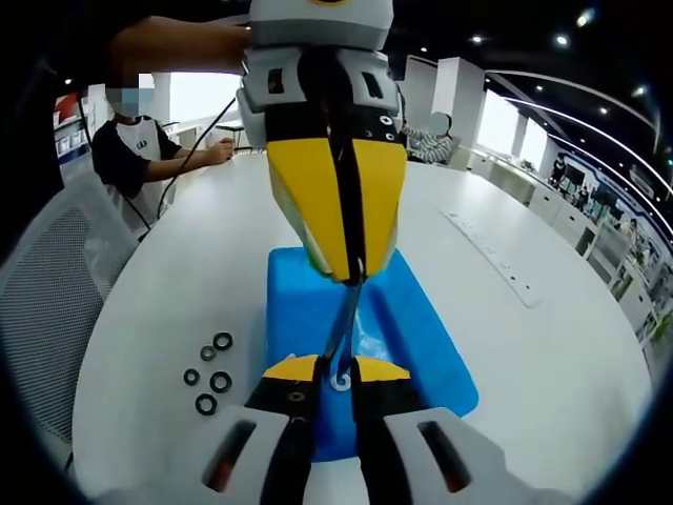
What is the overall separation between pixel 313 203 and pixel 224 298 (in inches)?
7.43

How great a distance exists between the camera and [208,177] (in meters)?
0.492

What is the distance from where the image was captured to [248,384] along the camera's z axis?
141mm

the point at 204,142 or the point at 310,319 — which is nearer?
the point at 310,319

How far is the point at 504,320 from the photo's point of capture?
211mm

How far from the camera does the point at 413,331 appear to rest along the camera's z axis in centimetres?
17.1

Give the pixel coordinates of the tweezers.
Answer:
(346, 309)

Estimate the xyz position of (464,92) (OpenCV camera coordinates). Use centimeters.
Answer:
(231.9, -303.3, 275.0)

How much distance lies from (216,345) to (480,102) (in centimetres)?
504.5

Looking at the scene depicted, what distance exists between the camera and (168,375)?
0.127 m

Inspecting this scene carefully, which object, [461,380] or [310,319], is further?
[310,319]

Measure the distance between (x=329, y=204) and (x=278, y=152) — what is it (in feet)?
0.080

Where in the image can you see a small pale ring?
(342, 382)

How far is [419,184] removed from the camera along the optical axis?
1.868ft

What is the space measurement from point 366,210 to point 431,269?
0.796ft

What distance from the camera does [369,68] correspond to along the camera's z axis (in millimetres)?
86

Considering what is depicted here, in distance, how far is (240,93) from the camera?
0.072m

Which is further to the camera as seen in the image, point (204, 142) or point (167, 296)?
point (204, 142)

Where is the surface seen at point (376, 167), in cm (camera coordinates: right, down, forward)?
(1.3, -3.0, 7.0)
